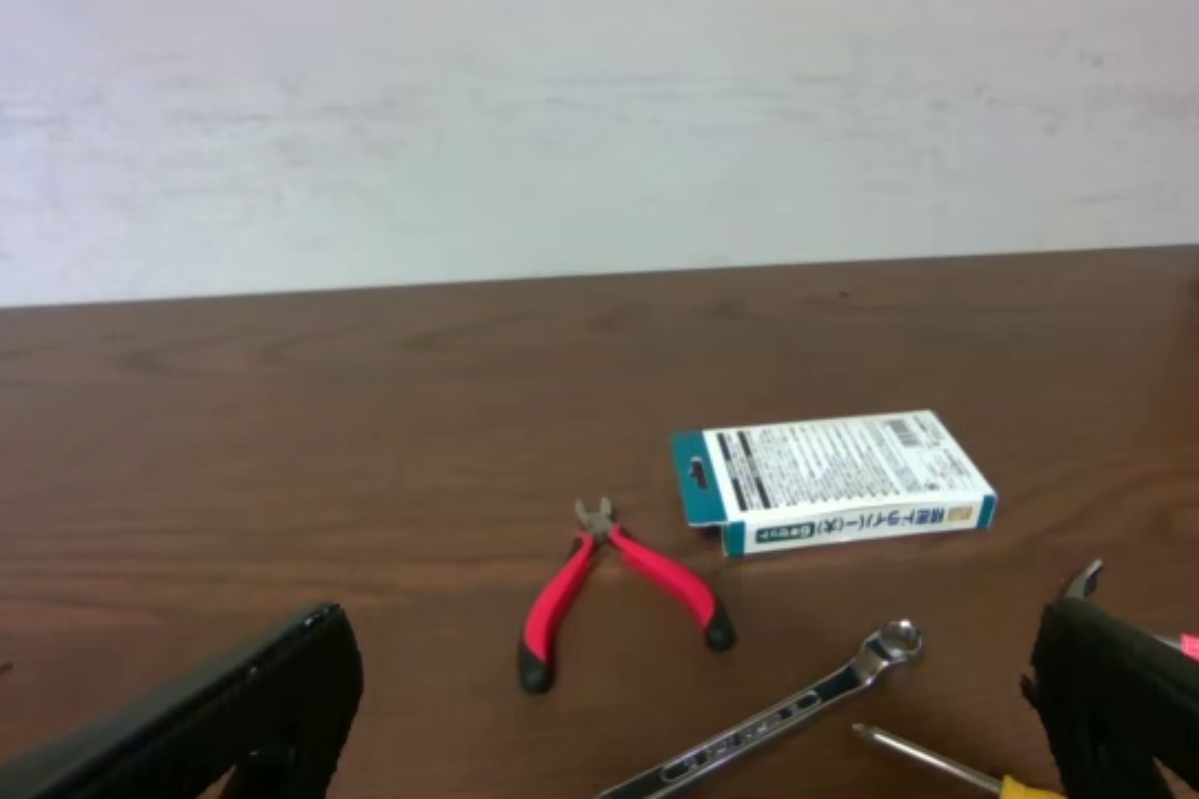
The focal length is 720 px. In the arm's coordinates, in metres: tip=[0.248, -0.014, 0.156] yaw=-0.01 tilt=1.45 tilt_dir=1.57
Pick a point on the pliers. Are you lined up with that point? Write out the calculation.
Pliers: at (667, 575)
Where the gripper would land if lowered vertically: below the image
Gap right in the image ≈ -0.014 m
Gap up in the image ≈ 0.166 m
Image right, in the arm's axes = (cos(yaw), sin(yaw)) = (cos(-0.01), sin(-0.01)) = (1.000, -0.010)
Image up, in the arm's axes = (-sin(yaw), cos(yaw)) = (0.010, 1.000)
Move = gap right × image right + gap up × image up = -0.014 × (1.000, -0.010) + 0.166 × (0.010, 1.000) = (-0.012, 0.166) m
New position = tip + move = (0.248, -0.014) + (-0.012, 0.166) = (0.236, 0.152) m
Distance to move = √((-0.012)² + 0.166²) = 0.166 m
Lined up (within 0.02 m)? 0.166 ≥ 0.02, so no
